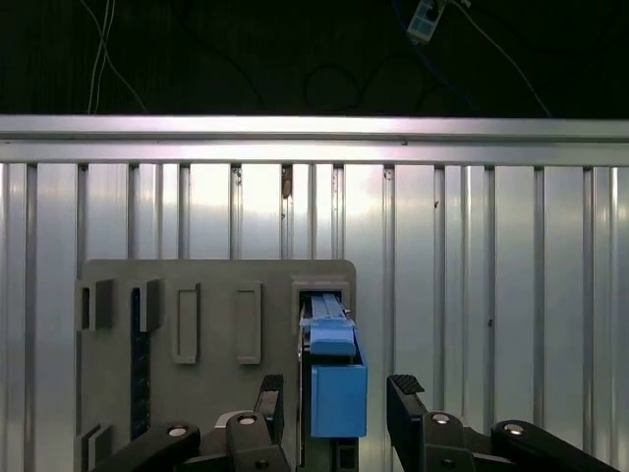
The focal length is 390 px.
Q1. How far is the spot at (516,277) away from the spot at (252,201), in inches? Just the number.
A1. 8.5

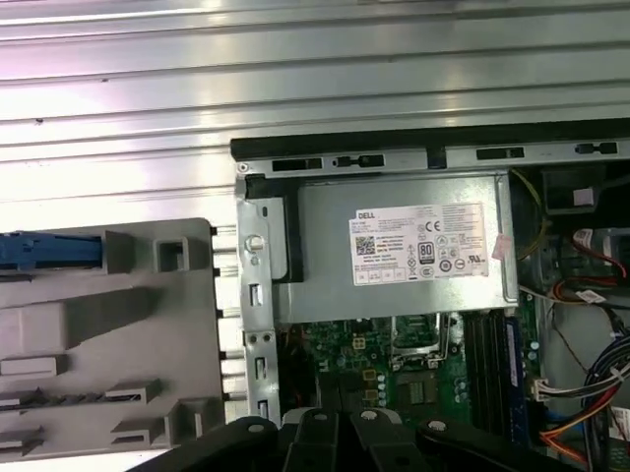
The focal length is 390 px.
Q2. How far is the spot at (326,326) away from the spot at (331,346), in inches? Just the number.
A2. 0.7

